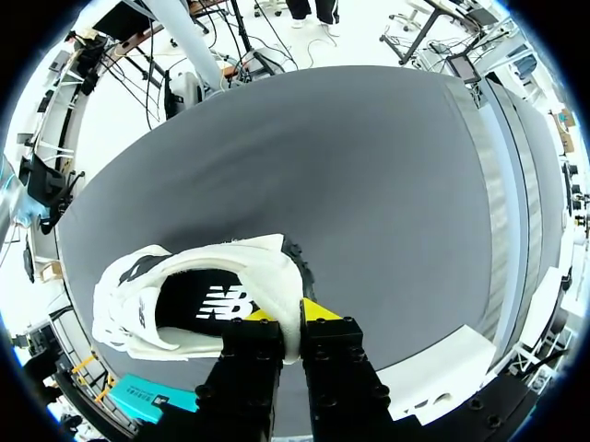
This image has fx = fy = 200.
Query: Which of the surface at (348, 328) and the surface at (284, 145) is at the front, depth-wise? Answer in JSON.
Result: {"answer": "surface at (348, 328)"}
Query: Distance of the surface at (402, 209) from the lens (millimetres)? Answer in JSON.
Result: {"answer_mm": 308}
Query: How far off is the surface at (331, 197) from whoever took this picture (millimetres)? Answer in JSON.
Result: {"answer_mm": 312}
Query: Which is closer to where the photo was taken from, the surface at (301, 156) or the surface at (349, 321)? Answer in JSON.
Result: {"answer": "surface at (349, 321)"}
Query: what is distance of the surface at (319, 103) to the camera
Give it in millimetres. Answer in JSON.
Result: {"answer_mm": 303}
